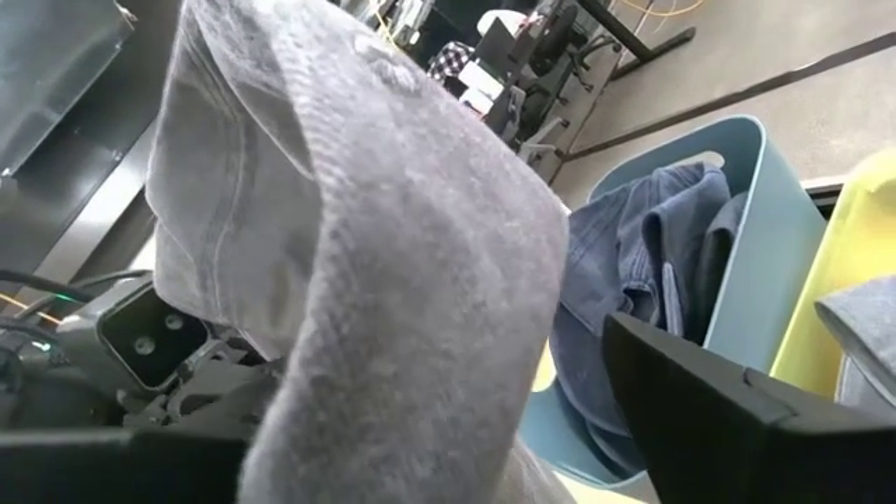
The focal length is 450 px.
<question>Estimate how far from the lens the yellow bin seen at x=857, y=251 is. (in cm) Return JSON.</question>
<answer>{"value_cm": 28.0}</answer>
<question>The yellow bin, relative to the gripper: left side or right side? Return JSON.</question>
<answer>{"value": "right"}</answer>
